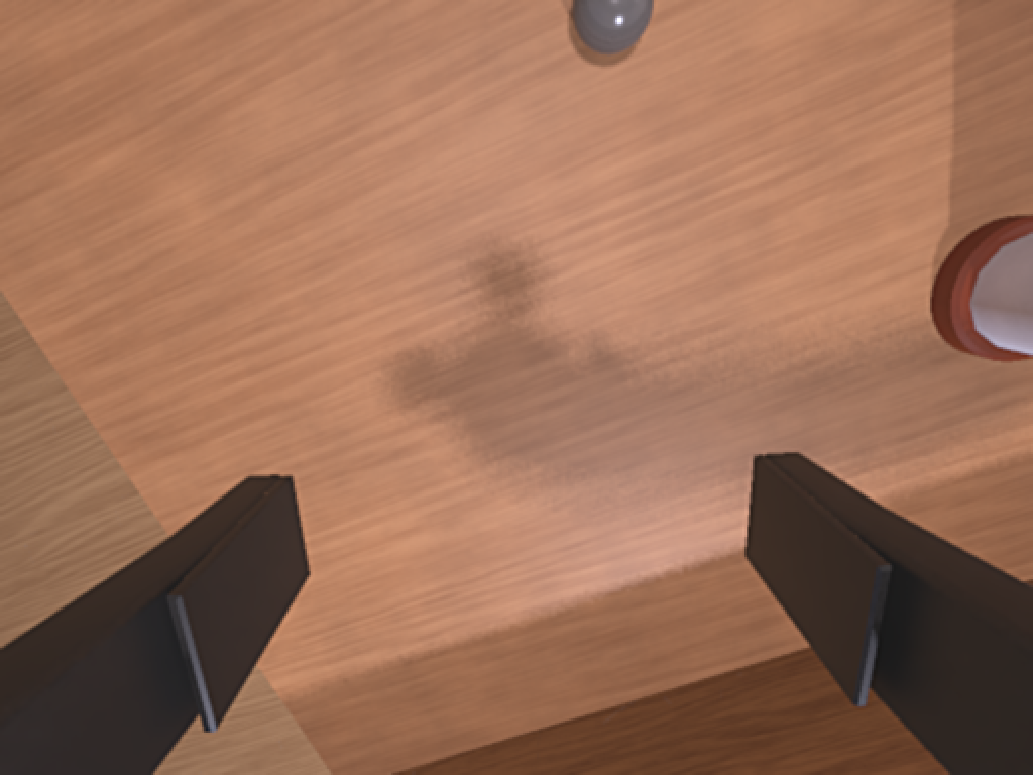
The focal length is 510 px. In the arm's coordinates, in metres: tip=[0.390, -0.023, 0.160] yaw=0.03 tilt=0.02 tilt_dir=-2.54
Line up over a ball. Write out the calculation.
Ball: pixel (610, 23)
Spot straight below the gripper: (521, 317)
Gap right in the image ≈ 0.052 m
Gap up in the image ≈ 0.152 m
Image right, in the arm's axes = (cos(yaw), sin(yaw)) = (cos(0.03), sin(0.03)) = (1.000, 0.030)
Image up, in the arm's axes = (-sin(yaw), cos(yaw)) = (-0.030, 1.000)
Move = gap right × image right + gap up × image up = 0.052 × (1.000, 0.030) + 0.152 × (-0.030, 1.000) = (0.047, 0.154) m
Goal = tip + move = (0.390, -0.023) + (0.047, 0.154) = (0.437, 0.131) m
Length of the move = √(0.047² + 0.154²) = 0.161 m
Lined up before the move (within 0.02 m)? 0.161 ≥ 0.02, so no
